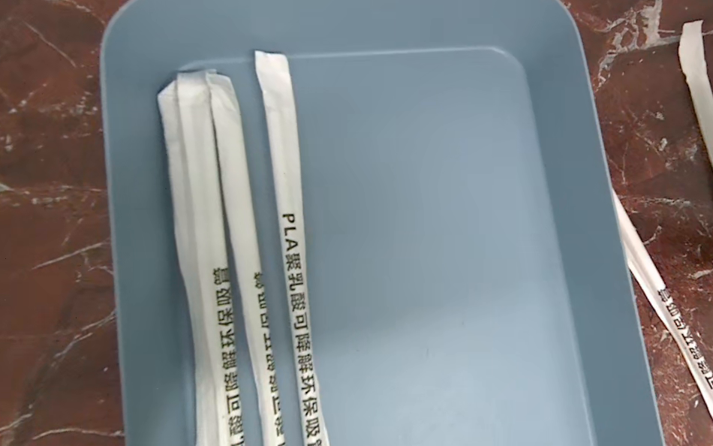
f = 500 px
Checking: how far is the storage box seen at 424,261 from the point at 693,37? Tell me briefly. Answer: 19.7 centimetres or so.
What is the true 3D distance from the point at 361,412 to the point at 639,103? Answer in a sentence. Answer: It comes to 19.9 centimetres.
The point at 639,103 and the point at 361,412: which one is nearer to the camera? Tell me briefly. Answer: Going with the point at 361,412.
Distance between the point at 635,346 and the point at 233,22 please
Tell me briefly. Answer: Roughly 20.0 centimetres.
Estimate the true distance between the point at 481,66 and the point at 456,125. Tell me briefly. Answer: Straight line: 3.2 centimetres.
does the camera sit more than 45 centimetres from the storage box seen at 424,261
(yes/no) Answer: No.
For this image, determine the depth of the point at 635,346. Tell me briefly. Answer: Around 18.9 centimetres.
